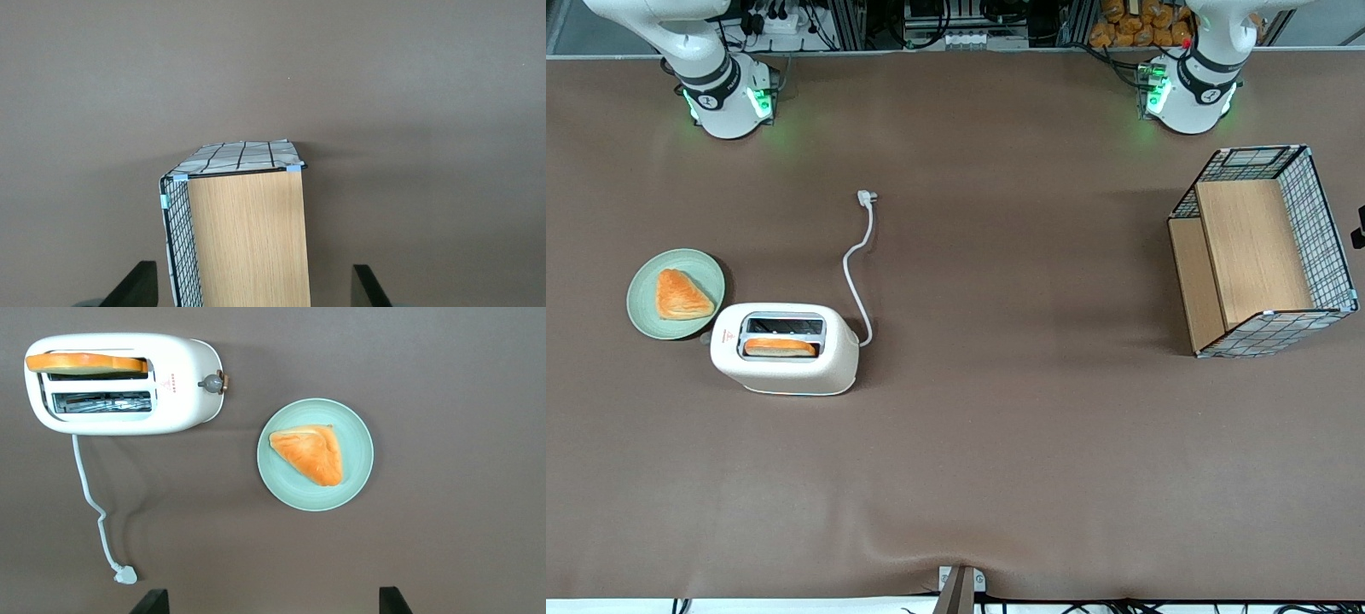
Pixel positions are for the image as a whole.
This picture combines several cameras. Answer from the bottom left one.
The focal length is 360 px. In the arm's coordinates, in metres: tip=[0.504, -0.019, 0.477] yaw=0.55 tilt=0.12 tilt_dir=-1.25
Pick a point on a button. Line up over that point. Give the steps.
Button: at (213, 383)
Going straight down, the gripper lands at: (302, 427)
Gap right in the picture ≈ -0.114 m
Gap up in the picture ≈ 0.079 m
Picture right, in the arm's axes = (cos(yaw), sin(yaw)) = (cos(0.55), sin(0.55)) = (0.853, 0.523)
Picture up, in the arm's axes = (-sin(yaw), cos(yaw)) = (-0.523, 0.853)
Move = gap right * picture right + gap up * picture up = -0.114 * (0.853, 0.523) + 0.079 * (-0.523, 0.853) = (-0.139, 0.008) m
Target = tip + move = (0.504, -0.019) + (-0.139, 0.008) = (0.365, -0.011) m
Length of the move = sqrt((-0.139)^2 + 0.008^2) = 0.139 m
Lined up to begin with (within 0.02 m)? 0.139 >= 0.02, so no
